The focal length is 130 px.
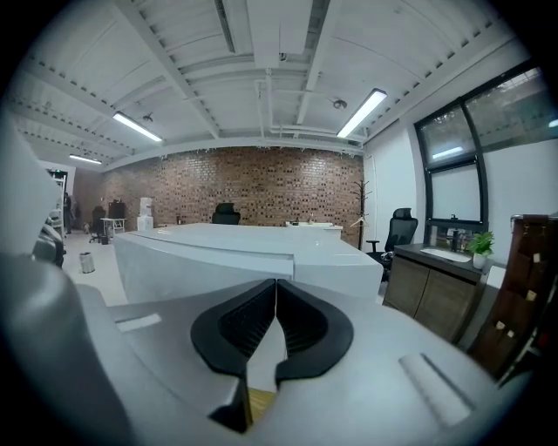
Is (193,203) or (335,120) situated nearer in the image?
(335,120)

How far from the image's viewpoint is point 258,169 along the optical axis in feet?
8.930

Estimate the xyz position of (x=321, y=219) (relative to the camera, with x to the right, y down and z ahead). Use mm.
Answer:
(905, 35, 2742)

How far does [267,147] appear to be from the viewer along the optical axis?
271.4 centimetres

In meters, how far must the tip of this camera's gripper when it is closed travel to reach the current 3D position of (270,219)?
2.646

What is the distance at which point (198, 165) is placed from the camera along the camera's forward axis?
2678mm

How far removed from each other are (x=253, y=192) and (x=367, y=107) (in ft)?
8.051

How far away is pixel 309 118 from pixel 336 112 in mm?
514

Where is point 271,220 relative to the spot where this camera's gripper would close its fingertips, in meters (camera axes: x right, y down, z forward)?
(-0.149, 0.018, 2.641)

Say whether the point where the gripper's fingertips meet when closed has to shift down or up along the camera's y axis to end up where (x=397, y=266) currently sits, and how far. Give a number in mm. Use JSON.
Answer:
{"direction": "down", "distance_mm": 389}

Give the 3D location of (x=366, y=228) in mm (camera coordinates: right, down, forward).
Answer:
(1909, 246, 2560)

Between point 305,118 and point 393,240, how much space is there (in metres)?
2.609

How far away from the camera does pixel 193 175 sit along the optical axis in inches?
105.47

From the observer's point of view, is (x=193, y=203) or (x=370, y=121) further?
(x=193, y=203)

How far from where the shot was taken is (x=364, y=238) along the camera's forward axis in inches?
102.48

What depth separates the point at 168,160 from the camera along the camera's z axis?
8.637 feet

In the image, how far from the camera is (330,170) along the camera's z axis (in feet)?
8.924

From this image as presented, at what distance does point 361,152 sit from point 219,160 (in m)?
3.274

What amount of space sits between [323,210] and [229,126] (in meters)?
2.755

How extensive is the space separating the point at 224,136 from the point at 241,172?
101.7cm

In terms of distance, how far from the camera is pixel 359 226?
251.5cm

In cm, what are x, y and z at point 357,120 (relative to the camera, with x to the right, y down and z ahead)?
(116.8, -145.1, 153.7)

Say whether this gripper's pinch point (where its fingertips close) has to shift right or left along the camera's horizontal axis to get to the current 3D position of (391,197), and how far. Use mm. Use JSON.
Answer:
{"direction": "right", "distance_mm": 1986}

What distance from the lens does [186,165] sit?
265.7cm
